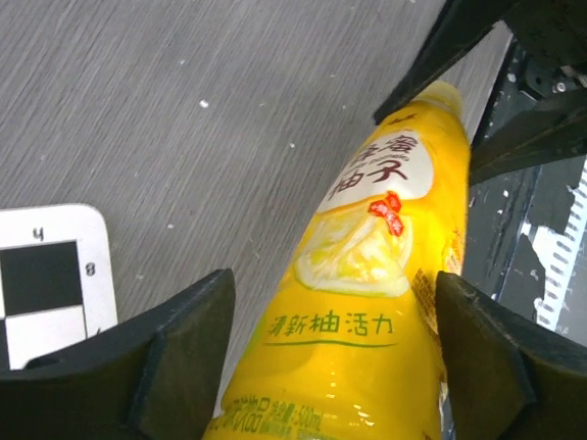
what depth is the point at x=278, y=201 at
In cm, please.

29.6 centimetres

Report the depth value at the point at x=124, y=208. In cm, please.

27.1 centimetres

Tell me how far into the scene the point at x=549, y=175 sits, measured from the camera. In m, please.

0.359 metres

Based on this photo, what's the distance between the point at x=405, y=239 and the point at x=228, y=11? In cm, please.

23.3 centimetres

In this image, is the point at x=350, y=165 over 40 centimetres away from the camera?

no

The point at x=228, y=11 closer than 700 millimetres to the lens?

yes

